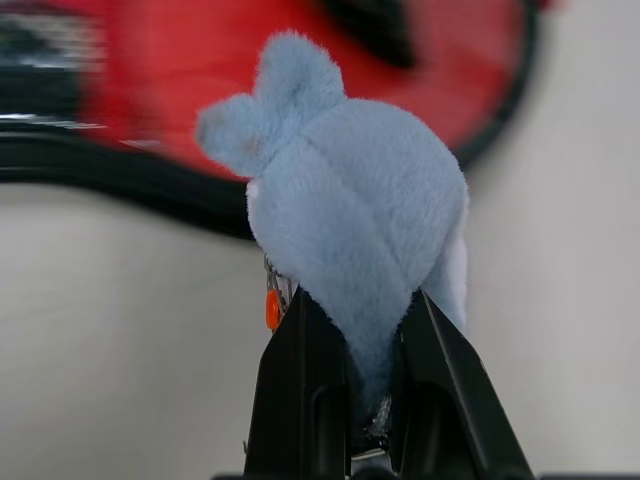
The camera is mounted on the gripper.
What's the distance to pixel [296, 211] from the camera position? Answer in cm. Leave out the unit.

7.2

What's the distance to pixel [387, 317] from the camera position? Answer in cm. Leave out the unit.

6.8

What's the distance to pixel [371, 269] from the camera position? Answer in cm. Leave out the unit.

6.8

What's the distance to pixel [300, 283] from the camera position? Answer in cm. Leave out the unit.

7.2

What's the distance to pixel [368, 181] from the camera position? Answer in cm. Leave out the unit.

7.2

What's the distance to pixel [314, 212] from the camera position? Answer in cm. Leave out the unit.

7.0

